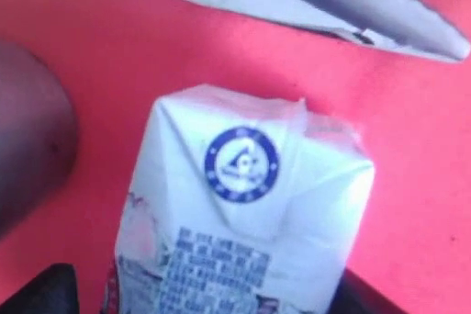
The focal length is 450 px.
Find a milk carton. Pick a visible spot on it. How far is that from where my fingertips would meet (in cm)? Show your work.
Where the fingertips would meet: at (201, 298), depth ≈ 12.0 cm
Milk carton: at (251, 186), depth ≈ 8.6 cm
Forward = object depth - fingertip depth = 8.6 - 12.0 = -3.4 cm
Right of the fingertips ≈ 0.9 cm
Down from the fingertips ≈ -3.1 cm
Straight-line distance = √(forward² + right² + down²) = √((-3.4)² + 0.9² + (-3.1)²) = 4.7 cm
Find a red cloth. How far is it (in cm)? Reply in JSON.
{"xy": [122, 46], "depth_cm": 13.2}
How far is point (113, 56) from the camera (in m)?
0.133
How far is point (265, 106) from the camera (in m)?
0.105
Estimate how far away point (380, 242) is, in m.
0.131
